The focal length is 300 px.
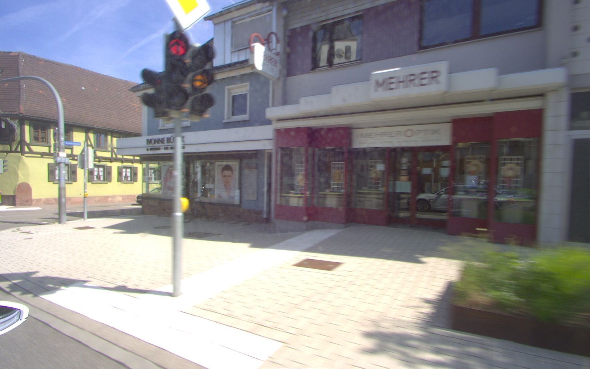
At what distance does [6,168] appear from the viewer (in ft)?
73.5

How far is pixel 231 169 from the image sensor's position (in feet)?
45.1

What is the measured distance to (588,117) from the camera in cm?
547

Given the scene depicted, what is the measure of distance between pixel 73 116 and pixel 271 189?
25109mm

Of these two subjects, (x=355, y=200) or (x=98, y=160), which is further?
(x=98, y=160)

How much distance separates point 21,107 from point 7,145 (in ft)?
9.85

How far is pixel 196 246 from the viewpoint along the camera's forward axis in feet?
23.8

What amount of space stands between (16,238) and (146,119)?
7.87 meters

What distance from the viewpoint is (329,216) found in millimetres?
8567

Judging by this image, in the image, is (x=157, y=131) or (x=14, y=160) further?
(x=14, y=160)

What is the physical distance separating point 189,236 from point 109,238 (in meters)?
2.17

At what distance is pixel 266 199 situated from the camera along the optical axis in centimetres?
946

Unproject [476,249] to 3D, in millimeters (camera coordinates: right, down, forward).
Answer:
(3496, 1100, 5833)

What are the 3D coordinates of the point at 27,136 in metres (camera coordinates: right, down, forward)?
(-20.04, -3.90, 22.59)

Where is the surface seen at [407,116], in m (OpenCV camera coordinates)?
(2.55, -1.61, 6.88)

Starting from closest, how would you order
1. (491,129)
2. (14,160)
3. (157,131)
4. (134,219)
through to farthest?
(157,131) < (491,129) < (134,219) < (14,160)

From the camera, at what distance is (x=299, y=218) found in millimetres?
8979

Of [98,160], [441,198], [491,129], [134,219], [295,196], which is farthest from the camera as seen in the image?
[98,160]

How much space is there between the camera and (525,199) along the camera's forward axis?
5724 mm

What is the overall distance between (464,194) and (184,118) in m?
5.68

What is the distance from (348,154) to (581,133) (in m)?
8.91

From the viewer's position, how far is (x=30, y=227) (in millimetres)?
11043
